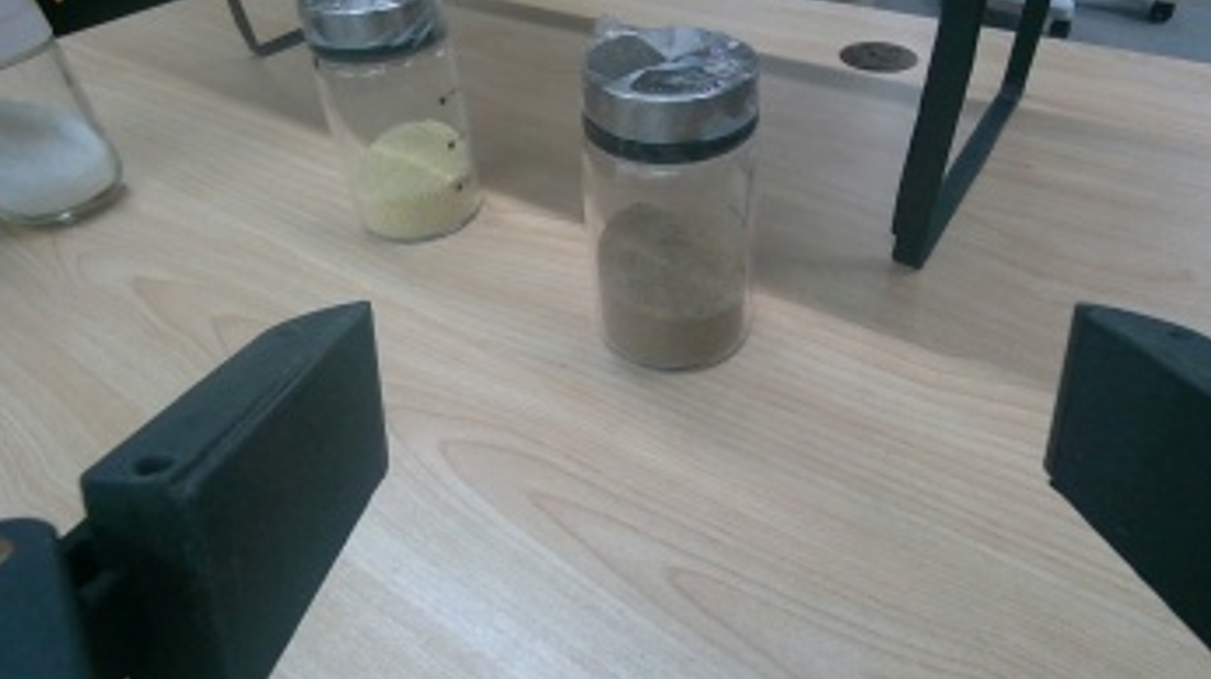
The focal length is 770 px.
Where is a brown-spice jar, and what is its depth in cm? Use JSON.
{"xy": [670, 197], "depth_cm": 27.8}
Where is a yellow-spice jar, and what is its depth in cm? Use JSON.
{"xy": [393, 99], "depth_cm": 36.0}
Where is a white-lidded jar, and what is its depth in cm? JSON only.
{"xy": [1, 75], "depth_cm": 39.4}
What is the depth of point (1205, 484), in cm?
7.4
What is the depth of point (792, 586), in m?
0.248
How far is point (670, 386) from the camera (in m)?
0.322
